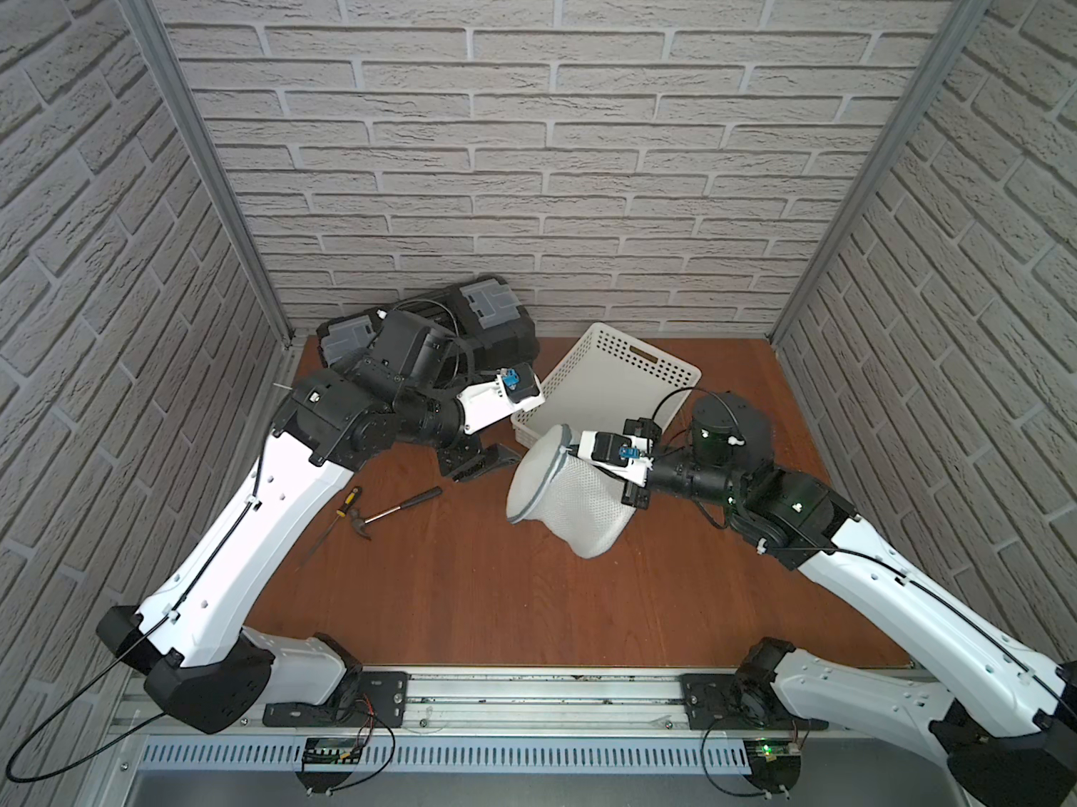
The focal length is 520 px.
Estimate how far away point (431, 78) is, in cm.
83.0
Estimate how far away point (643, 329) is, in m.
1.261
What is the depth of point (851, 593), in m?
0.460
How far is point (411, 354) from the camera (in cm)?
47.0
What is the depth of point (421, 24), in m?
0.772
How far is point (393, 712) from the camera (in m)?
0.743
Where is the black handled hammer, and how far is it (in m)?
(357, 520), 0.925 m
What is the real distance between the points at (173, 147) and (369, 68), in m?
0.353
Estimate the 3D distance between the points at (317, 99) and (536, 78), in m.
0.364
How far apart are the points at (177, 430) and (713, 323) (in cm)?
114.4
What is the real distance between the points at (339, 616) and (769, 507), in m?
0.676
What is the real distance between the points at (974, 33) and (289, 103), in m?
1.049
